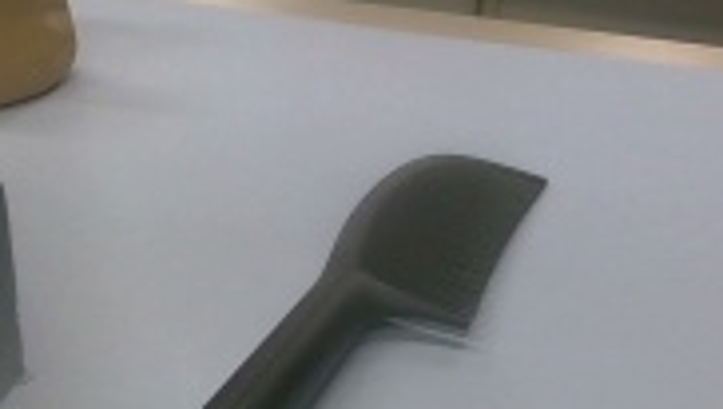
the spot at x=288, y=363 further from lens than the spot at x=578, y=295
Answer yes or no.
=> no
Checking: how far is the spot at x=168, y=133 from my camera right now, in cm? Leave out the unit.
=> 35.2
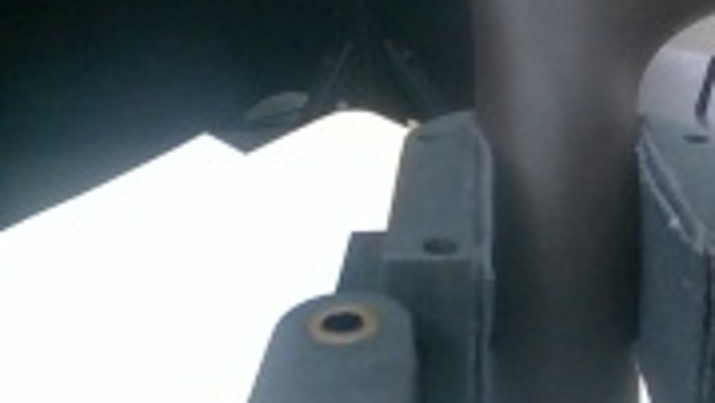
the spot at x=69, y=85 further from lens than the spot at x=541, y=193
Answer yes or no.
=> yes
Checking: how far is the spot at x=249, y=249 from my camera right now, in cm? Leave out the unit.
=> 41.7
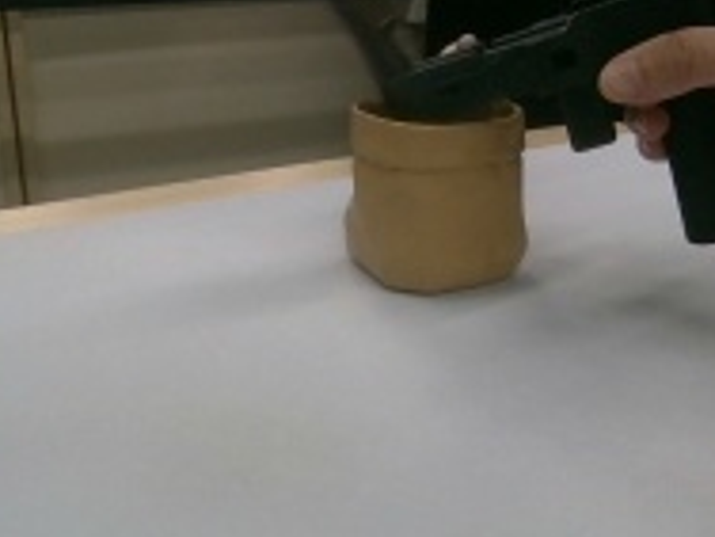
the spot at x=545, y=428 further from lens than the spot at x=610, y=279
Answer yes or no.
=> no
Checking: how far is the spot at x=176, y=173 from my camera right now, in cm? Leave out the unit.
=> 164.6
